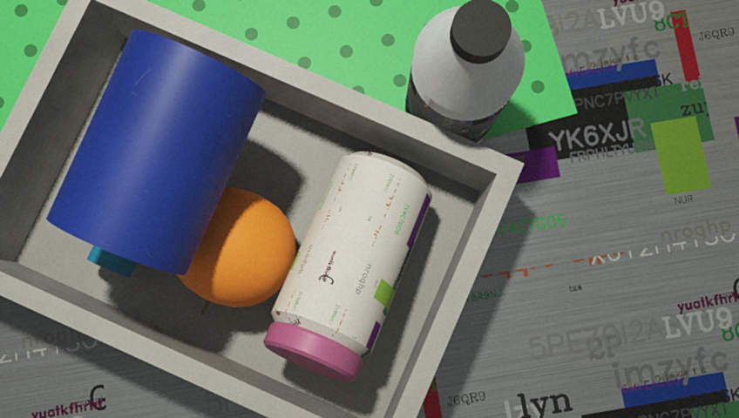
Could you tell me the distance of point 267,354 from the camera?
54.5 cm

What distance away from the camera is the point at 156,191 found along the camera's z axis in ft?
1.34

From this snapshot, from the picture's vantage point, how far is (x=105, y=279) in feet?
1.81

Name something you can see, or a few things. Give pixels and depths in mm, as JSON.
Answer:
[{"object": "mug", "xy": [157, 153], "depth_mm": 409}, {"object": "jar", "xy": [349, 266], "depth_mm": 474}]

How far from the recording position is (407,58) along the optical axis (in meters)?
0.57

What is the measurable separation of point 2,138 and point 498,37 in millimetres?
305

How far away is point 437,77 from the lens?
0.44 meters

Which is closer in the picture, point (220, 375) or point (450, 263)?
point (220, 375)

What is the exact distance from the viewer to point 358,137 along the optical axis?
55.9 cm

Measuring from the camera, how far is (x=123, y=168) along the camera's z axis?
0.41 m

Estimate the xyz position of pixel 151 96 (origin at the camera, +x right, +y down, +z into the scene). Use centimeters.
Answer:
(-11.1, -5.8, 40.9)

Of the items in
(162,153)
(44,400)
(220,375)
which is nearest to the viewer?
(162,153)

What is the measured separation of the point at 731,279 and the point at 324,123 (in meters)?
0.30

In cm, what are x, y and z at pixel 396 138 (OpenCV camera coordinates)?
(1.7, -4.5, 51.1)

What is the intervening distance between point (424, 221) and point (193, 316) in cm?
17.2

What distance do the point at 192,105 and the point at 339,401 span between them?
23.5 cm

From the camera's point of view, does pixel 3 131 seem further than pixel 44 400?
No

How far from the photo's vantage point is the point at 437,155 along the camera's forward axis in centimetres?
50.9
